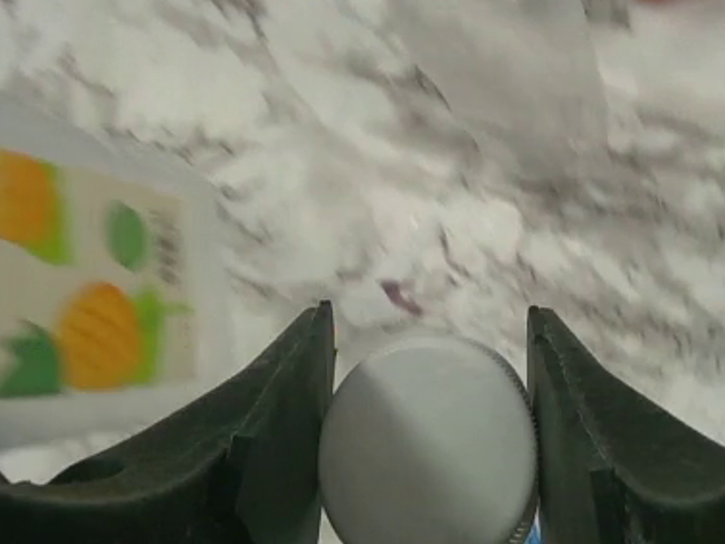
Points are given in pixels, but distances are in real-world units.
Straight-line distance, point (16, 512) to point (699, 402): 0.311 metres.
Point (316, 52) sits 0.412 metres from the camera.
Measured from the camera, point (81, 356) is 0.169 metres away.
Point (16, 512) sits 0.046 metres from the camera.
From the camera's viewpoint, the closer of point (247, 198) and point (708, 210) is point (708, 210).
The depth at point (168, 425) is 0.096 metres.
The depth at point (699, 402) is 0.308 metres.
